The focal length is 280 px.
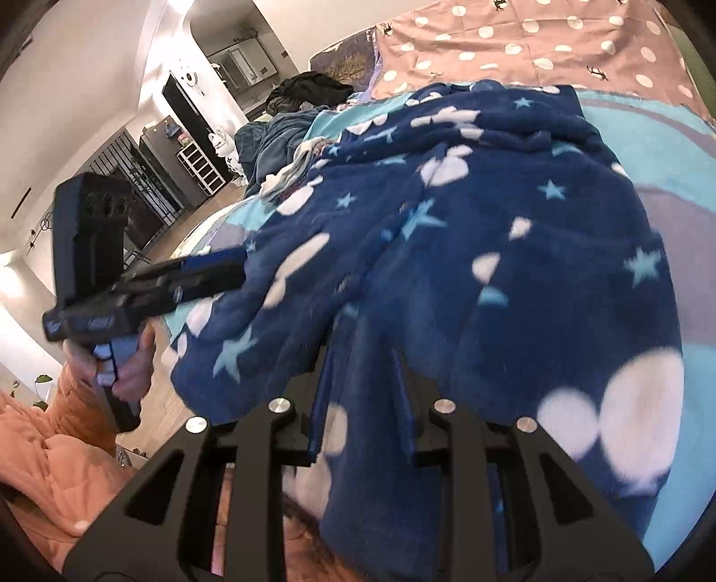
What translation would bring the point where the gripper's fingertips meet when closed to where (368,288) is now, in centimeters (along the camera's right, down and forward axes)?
(0.5, -3.4, 4.1)

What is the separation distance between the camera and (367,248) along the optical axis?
0.20m

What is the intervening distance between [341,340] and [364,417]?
48mm

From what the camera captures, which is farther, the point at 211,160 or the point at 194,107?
the point at 211,160

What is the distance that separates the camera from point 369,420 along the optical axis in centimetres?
11.3

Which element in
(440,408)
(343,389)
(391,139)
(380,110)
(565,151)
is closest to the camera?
(440,408)

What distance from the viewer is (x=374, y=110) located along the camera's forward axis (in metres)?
0.83

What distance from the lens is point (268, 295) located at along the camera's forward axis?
0.22 m

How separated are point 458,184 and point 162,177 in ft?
16.08

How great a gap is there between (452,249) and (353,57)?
4.954 ft

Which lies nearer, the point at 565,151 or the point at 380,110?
the point at 565,151

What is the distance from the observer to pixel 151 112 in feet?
9.52

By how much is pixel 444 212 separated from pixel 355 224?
79 millimetres

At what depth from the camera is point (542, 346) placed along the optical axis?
102 millimetres

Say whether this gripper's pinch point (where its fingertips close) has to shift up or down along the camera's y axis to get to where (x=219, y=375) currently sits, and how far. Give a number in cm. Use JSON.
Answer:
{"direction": "down", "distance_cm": 3.5}

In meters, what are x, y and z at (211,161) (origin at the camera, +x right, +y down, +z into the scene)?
(-2.262, -1.895, 3.529)

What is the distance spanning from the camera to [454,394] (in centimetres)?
11.1

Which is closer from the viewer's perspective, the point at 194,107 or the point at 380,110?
the point at 380,110

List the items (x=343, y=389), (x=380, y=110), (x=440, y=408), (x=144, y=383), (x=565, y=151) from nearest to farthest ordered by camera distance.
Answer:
(x=440, y=408) < (x=343, y=389) < (x=144, y=383) < (x=565, y=151) < (x=380, y=110)

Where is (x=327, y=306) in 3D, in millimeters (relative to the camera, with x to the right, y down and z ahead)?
(-19, 14, 170)

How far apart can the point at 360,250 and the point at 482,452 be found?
16.4 centimetres

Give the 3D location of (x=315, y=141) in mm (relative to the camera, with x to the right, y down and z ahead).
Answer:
(-121, -410, 712)

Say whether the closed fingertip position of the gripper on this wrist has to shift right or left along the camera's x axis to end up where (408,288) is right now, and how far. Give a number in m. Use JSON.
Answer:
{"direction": "right", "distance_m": 0.028}

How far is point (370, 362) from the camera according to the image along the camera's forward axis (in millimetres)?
133

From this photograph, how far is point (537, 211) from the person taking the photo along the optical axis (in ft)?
0.53

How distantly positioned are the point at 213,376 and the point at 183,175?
14.868 ft

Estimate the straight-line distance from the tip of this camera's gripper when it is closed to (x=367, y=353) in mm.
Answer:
9
